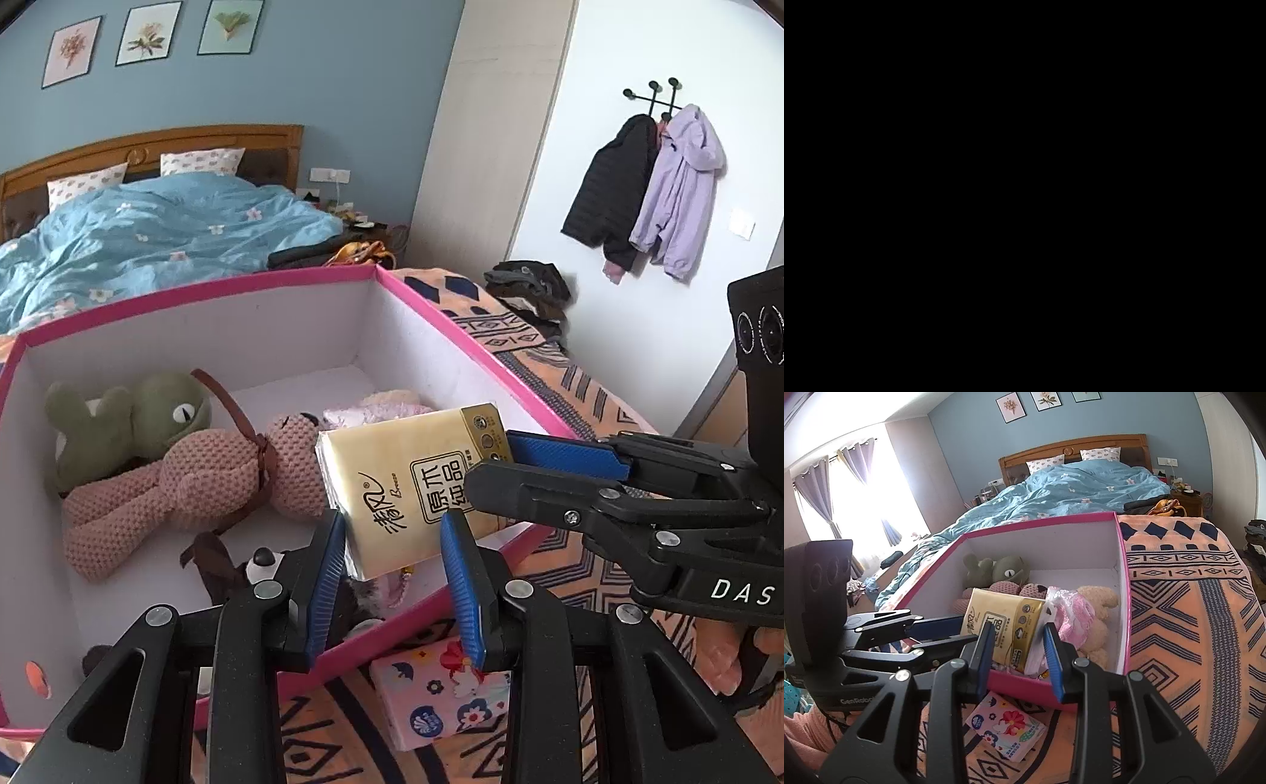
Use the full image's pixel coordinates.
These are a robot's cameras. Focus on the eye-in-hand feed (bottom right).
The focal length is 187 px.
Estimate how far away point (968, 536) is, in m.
0.360
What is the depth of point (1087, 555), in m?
0.290
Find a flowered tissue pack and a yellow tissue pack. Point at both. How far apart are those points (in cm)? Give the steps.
Flowered tissue pack: at (1007, 730), depth ≈ 14.0 cm
Yellow tissue pack: at (1004, 624), depth ≈ 12.7 cm
Gap in the image plane ≈ 11.5 cm
Depth gap = 14.0 - 12.7 = 1.3 cm
Straight-line distance = √(gap in the image plane² + depth gap²) = √(11.5² + 1.3²) = 11.6 cm
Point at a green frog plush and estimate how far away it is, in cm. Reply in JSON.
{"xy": [1001, 570], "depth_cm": 30.6}
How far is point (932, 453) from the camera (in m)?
2.031
